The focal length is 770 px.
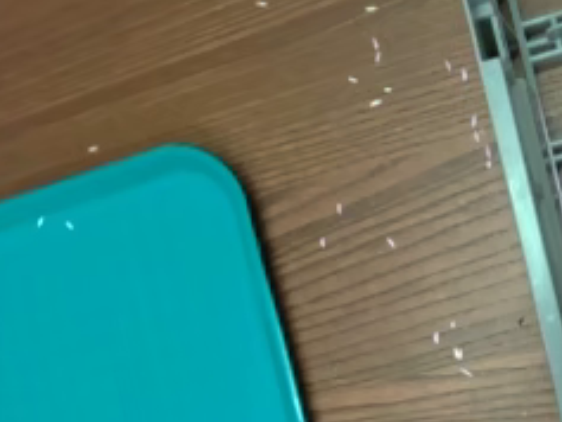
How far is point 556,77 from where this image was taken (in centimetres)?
38.0

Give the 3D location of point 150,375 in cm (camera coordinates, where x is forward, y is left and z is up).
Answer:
(48.2, 7.7, -10.0)

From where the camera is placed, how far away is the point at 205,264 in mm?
469

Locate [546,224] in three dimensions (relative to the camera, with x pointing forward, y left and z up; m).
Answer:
(0.308, -0.111, -0.005)

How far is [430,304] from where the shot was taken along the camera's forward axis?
1.356ft

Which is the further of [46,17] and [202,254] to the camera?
[46,17]

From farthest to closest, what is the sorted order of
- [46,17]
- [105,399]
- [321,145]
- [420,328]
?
[46,17] → [105,399] → [321,145] → [420,328]

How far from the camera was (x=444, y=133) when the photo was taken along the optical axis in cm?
41.5

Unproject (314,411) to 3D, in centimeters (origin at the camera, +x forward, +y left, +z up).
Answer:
(43.9, -2.0, -11.5)

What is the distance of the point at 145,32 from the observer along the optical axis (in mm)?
498

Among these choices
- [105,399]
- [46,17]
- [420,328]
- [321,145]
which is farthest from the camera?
[46,17]

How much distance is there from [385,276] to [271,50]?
0.148m

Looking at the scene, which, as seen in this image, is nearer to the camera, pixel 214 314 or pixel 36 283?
pixel 214 314

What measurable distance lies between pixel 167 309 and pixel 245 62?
0.155m

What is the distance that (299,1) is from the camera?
1.494 feet

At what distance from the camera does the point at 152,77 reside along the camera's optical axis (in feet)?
1.624

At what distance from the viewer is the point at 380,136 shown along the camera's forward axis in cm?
43.0

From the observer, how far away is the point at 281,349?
1.430 feet

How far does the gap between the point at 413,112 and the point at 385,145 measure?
0.024 metres

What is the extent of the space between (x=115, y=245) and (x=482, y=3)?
0.278 meters

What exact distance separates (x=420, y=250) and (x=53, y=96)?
263mm

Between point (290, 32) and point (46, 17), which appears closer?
point (290, 32)

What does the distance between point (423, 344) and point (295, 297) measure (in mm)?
80
